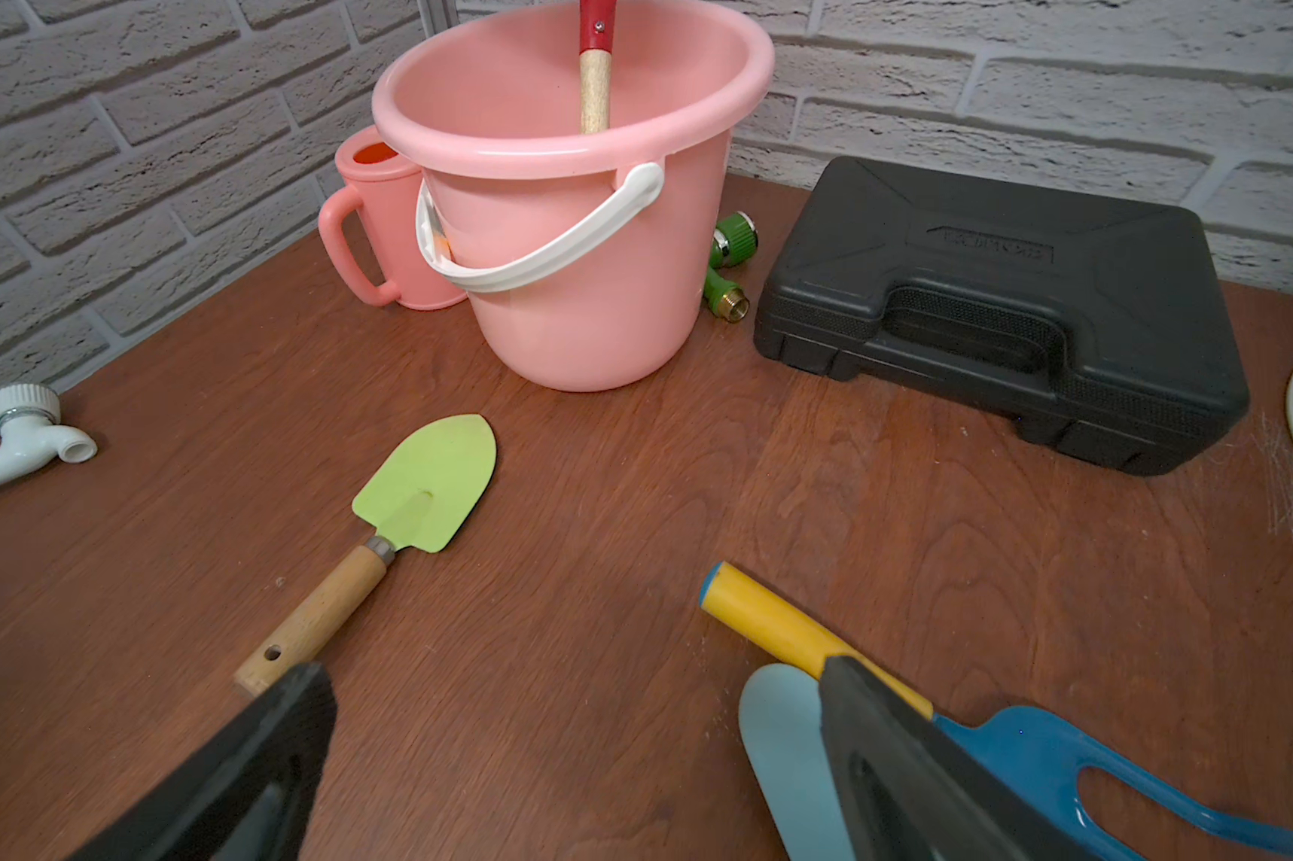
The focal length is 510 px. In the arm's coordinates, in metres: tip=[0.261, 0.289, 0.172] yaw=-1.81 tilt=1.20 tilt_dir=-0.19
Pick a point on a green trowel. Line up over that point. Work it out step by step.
Green trowel: at (418, 498)
Where the gripper would land: (626, 808)
Offset right in the picture: about -0.127 m
Offset up in the picture: about 0.151 m
Picture right, in the arm's axes = (cos(yaw), sin(yaw)) = (cos(-1.81), sin(-1.81)) = (-0.237, -0.972)
Picture up, in the arm's axes = (-sin(yaw), cos(yaw)) = (0.972, -0.237)
Move = offset right * picture right + offset up * picture up = -0.127 * (-0.237, -0.972) + 0.151 * (0.972, -0.237) = (0.177, 0.088) m
Goal = tip + move = (0.261, 0.289) + (0.177, 0.088) = (0.438, 0.377) m
Length of the move = sqrt(0.177^2 + 0.088^2) = 0.198 m
Lined up before moving (within 0.02 m)? 0.198 >= 0.02, so no
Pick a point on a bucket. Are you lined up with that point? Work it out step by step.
Bucket: at (564, 223)
Where the gripper would land: (626, 808)
Offset right in the picture: about -0.014 m
Offset up in the picture: about 0.202 m
Picture right, in the arm's axes = (cos(yaw), sin(yaw)) = (cos(-1.81), sin(-1.81)) = (-0.237, -0.972)
Picture up, in the arm's axes = (-sin(yaw), cos(yaw)) = (0.972, -0.237)
Move = offset right * picture right + offset up * picture up = -0.014 * (-0.237, -0.972) + 0.202 * (0.972, -0.237) = (0.200, -0.034) m
Goal = tip + move = (0.261, 0.289) + (0.200, -0.034) = (0.461, 0.255) m
Length of the move = sqrt(0.200^2 + (-0.034)^2) = 0.203 m
Lined up (within 0.02 m)? 0.203 >= 0.02, so no
